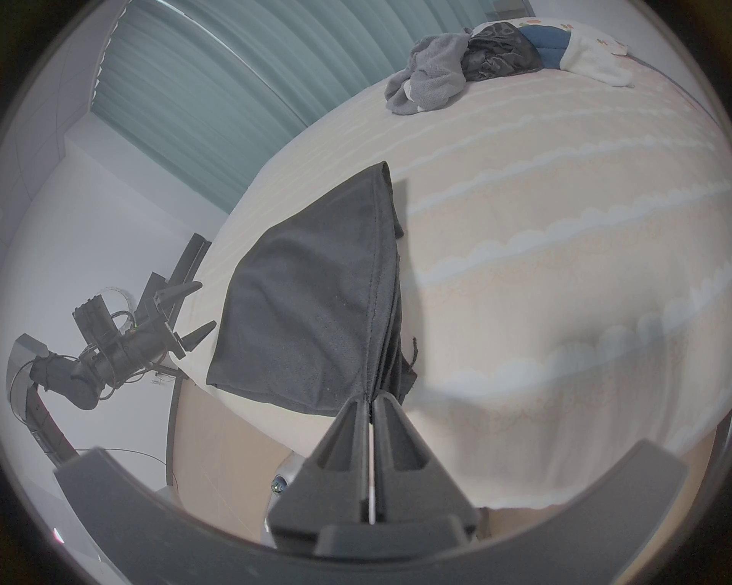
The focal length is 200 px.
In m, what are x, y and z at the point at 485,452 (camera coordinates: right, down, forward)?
(0.059, 0.078, 0.071)

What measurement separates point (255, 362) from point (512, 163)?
305 millimetres

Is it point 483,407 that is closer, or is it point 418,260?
point 483,407

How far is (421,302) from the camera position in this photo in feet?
0.42

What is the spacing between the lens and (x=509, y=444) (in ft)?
0.22

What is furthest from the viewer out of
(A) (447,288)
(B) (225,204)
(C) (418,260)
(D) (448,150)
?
(B) (225,204)

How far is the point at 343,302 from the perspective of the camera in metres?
0.14

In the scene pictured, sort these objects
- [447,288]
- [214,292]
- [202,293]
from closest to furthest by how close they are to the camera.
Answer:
[447,288], [214,292], [202,293]

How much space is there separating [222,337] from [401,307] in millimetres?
262

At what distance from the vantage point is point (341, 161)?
12.72 inches

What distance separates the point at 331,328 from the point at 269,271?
0.419 feet

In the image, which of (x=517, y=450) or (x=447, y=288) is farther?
(x=447, y=288)

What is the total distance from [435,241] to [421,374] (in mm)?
96

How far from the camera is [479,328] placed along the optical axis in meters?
0.10

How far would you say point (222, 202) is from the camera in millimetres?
2000

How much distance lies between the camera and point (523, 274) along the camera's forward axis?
0.10 meters

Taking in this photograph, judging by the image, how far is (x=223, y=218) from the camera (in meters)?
2.12

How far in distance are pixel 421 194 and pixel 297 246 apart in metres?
0.14

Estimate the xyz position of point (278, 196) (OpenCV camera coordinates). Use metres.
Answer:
(-0.222, -0.247, 0.452)

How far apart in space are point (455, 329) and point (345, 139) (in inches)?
18.57

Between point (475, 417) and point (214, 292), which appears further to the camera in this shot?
point (214, 292)

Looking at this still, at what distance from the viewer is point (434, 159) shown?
0.19 meters

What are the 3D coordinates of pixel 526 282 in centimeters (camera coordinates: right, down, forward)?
(9.3, -0.6, 9.5)
